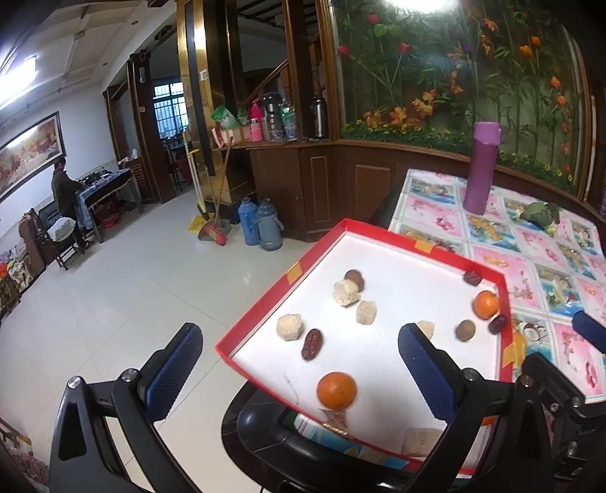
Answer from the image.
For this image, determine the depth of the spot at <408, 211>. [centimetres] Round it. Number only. 43
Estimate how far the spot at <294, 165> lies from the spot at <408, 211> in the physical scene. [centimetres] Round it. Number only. 114
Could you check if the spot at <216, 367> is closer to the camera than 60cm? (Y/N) N
